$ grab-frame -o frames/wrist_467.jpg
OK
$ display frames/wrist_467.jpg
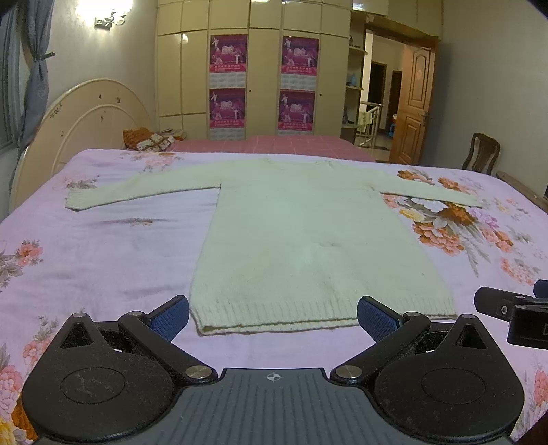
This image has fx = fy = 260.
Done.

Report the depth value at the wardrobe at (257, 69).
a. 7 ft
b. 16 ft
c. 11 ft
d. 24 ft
a.
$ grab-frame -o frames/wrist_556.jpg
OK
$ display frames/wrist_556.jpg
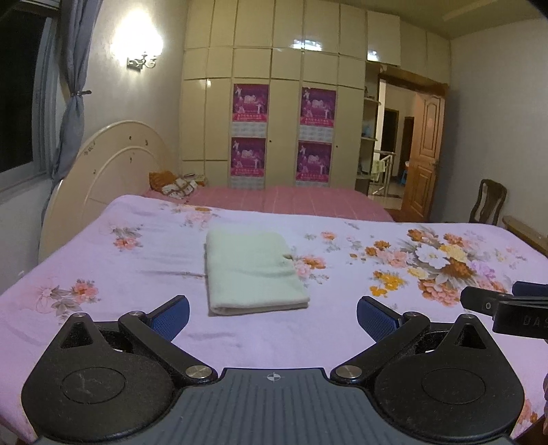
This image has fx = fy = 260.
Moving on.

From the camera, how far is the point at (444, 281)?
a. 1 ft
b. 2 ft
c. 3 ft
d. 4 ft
b.
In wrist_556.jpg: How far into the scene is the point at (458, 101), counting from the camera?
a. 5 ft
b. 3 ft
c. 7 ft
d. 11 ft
c.
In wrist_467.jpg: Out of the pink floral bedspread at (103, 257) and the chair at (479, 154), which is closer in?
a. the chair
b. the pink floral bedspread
b.
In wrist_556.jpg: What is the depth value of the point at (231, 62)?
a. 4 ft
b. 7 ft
b.
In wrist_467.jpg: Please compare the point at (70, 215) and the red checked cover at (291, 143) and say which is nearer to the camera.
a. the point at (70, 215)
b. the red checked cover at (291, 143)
a.
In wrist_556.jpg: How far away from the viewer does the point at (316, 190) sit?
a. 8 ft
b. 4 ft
a.
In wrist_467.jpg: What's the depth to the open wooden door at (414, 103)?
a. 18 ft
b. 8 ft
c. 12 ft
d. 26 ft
b.
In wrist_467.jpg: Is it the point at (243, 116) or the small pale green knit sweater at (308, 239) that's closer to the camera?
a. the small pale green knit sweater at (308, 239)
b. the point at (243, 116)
a.
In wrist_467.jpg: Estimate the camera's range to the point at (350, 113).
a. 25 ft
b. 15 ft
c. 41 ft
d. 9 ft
d.
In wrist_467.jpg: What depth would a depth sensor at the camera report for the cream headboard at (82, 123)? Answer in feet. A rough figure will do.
3 ft.
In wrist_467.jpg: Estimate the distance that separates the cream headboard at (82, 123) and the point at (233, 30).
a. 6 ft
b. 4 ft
a.
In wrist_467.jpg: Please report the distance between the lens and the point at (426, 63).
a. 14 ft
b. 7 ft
b.
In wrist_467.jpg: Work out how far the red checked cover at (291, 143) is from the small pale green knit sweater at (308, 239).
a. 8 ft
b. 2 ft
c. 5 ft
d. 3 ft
c.
